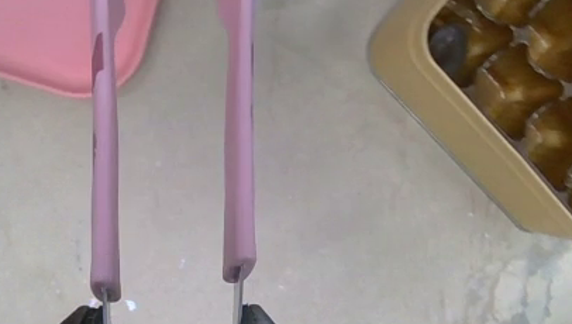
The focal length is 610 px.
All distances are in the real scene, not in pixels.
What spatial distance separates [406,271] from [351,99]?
0.376 ft

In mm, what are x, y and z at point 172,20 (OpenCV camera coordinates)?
(-63, -77, 334)

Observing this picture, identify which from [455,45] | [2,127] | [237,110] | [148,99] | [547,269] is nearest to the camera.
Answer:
[237,110]

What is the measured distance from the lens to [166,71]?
13.12 inches

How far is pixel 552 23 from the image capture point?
364mm

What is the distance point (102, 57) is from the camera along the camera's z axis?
15.1cm

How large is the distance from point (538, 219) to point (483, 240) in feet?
0.12

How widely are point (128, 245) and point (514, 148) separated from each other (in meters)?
0.22

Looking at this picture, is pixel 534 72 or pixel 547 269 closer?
pixel 534 72

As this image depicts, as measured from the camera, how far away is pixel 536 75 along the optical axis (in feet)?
1.19

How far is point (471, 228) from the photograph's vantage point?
1.341 ft

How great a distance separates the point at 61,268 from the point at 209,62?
0.14m

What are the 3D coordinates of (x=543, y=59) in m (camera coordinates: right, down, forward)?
(0.141, -0.056, 0.365)

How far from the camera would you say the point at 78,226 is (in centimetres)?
31.9

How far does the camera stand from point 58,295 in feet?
1.04

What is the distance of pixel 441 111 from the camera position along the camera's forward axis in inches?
14.22

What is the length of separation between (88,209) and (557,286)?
0.32m

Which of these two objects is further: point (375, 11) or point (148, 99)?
point (375, 11)

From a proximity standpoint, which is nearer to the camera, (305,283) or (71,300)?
(71,300)

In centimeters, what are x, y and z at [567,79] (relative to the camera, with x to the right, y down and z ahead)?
(15.3, -4.4, 36.1)

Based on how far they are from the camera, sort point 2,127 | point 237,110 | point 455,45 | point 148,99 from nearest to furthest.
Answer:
point 237,110
point 2,127
point 148,99
point 455,45

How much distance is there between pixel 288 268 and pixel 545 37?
0.639 feet

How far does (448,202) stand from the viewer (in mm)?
401
